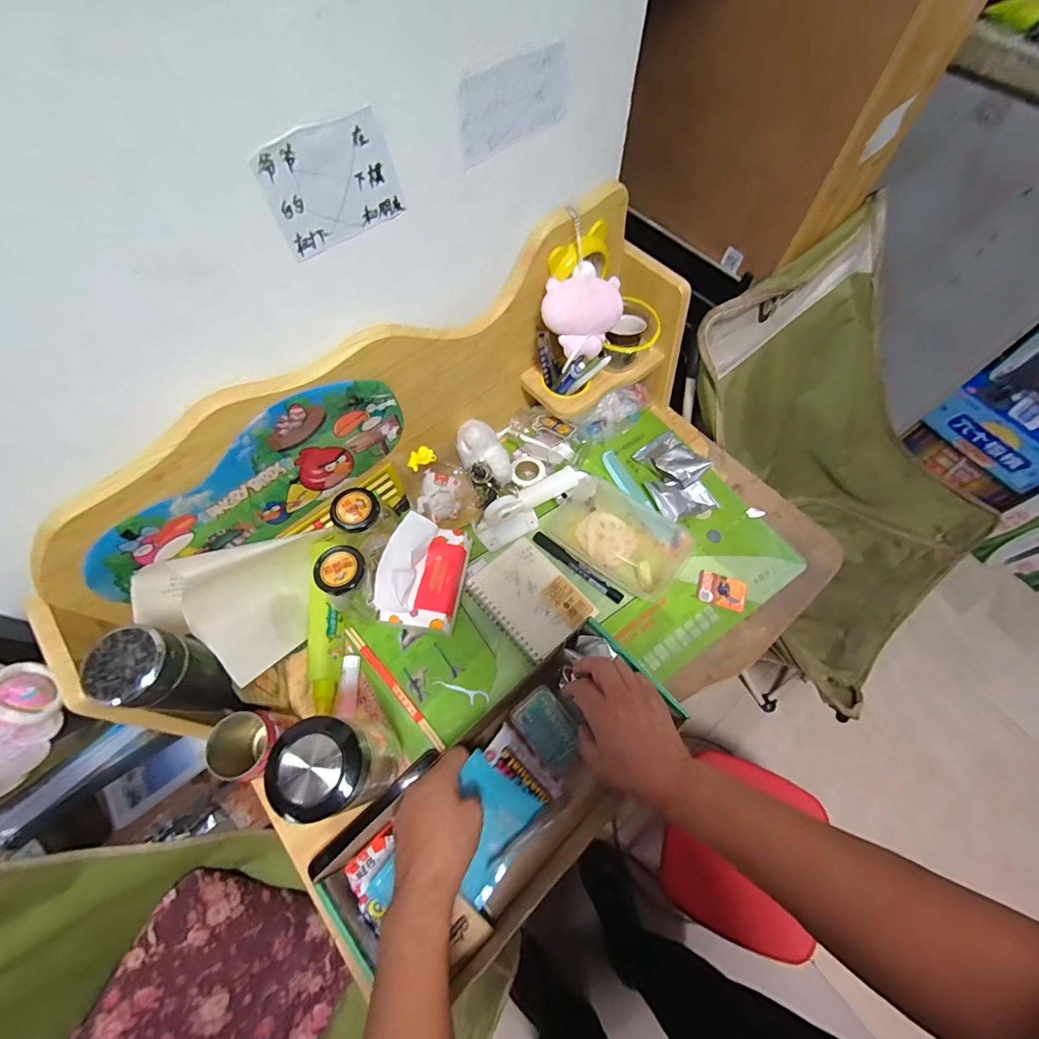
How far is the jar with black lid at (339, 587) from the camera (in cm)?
54.7
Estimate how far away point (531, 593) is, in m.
0.586
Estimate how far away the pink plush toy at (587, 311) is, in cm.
53.9
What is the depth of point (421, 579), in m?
0.526
